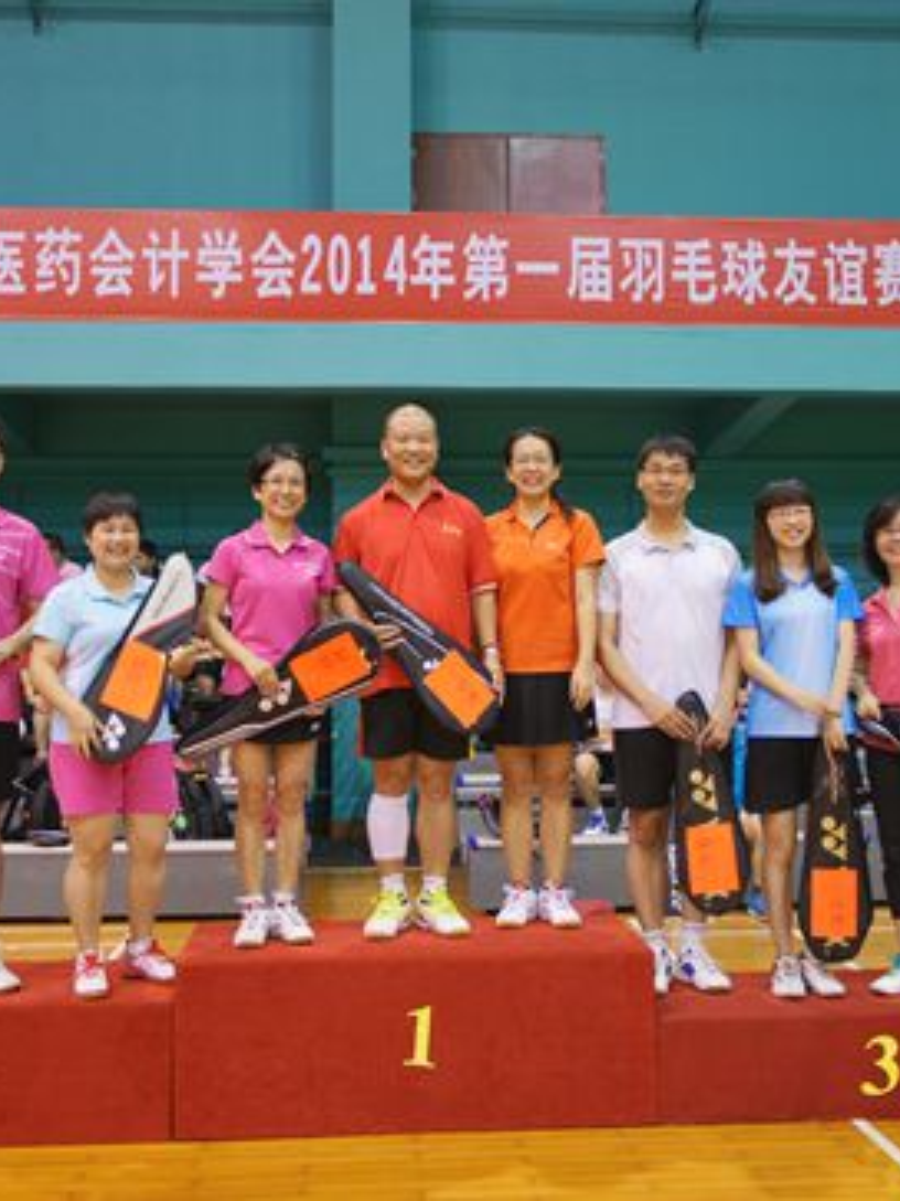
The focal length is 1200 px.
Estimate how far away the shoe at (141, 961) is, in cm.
380.0
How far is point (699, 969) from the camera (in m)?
3.933
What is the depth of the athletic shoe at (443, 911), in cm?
398.6
